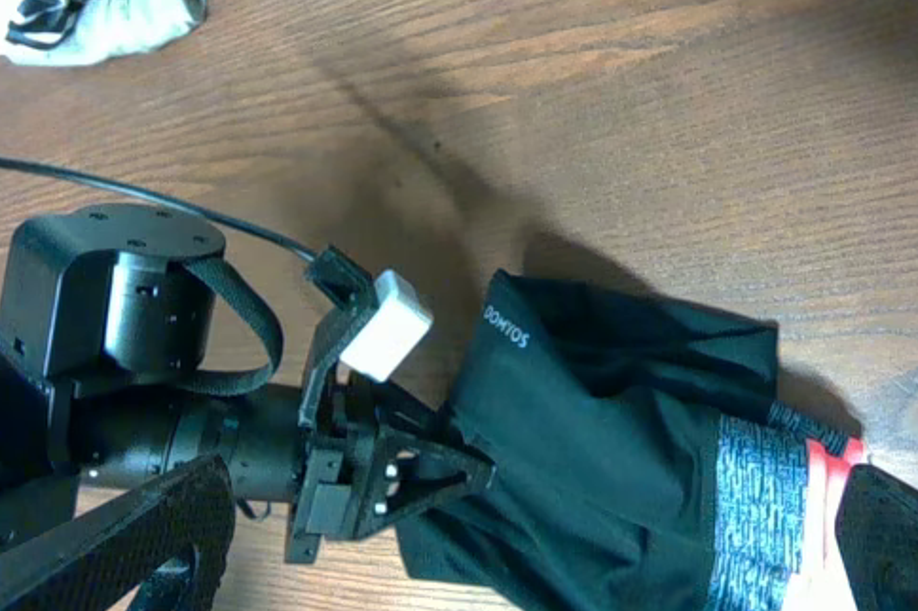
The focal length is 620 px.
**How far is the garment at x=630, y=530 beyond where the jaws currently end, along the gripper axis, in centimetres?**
15.6 cm

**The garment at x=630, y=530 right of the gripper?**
yes

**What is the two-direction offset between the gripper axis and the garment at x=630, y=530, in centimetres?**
right 4.7 cm / down 16.8 cm

